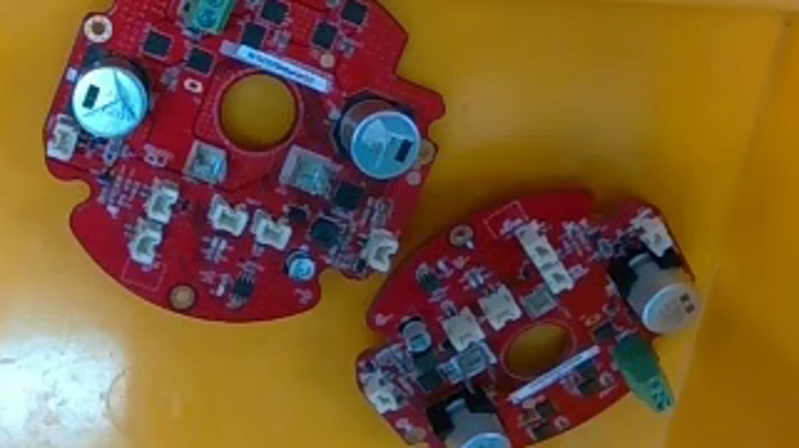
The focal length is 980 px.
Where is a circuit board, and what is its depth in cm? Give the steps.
Pixel: (138, 100)
Opposite edges: (45, 138), (430, 162)
Size in the image = √((430 - 45)² + (162 - 138)²) = 386 px
True size ≈ 9.3 cm
Distance = focal length × true size / size in the image = 980 × 9.3 / 386 = 23.6 cm
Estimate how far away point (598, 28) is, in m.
0.24
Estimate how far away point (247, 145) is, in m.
0.24
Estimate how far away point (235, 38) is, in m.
0.22
